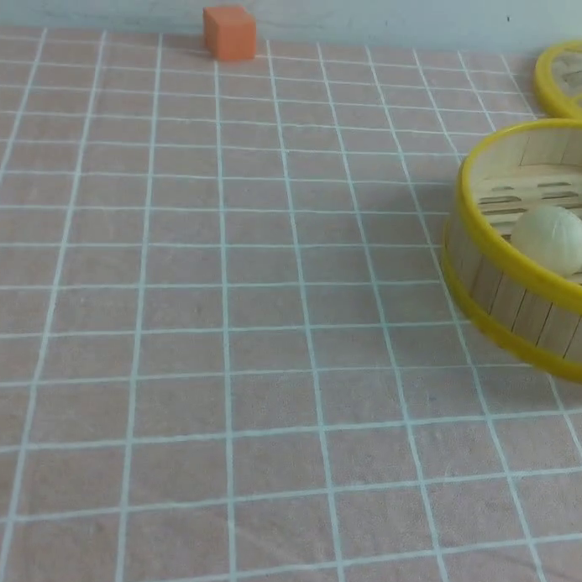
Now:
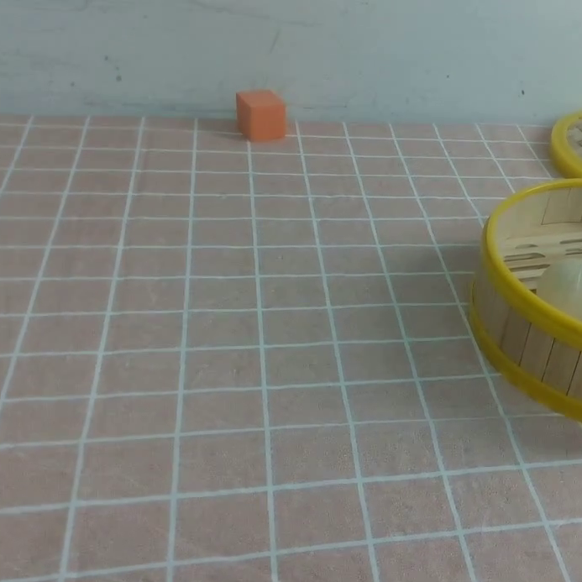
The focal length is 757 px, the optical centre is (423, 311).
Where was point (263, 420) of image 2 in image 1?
[223, 364]
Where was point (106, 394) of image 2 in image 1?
[59, 332]
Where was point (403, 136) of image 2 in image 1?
[381, 62]
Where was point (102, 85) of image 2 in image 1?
out of view
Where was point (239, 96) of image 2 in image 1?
[207, 11]
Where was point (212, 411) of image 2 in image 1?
[171, 352]
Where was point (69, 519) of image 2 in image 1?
[19, 463]
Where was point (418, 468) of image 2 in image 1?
[382, 416]
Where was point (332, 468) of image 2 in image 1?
[294, 415]
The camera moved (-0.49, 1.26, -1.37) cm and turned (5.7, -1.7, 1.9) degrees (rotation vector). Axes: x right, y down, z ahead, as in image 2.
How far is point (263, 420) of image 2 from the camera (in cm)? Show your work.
In image 1: (223, 364)
Lens distortion: small
Corrected for the turn = (223, 364) rotated by (-5.7, 1.7, -1.9) degrees = (248, 446)
Shift in y = 446 - 420 = 26 px
Pixels from centre = 446 - 311 = 135 px
Depth = (focal length · move down - pixels from centre · move ahead) / shift = (757 · 1.26 - 135 · (-1.37)) / 26 = (953.82 - (-184.95)) / 26 = 1138.77 / 26 = 43.8 cm
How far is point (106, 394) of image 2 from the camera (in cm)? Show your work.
In image 1: (59, 332)
Lens distortion: small
Corrected for the turn = (59, 332) rotated by (-5.7, 1.7, -1.9) degrees = (85, 419)
Shift in y = 419 - 394 = 25 px
Pixels from centre = 419 - 311 = 108 px
Depth = (focal length · move down - pixels from centre · move ahead) / shift = (757 · 1.26 - 108 · (-1.37)) / 25 = (953.82 - (-147.96)) / 25 = 1101.78 / 25 = 44.1 cm
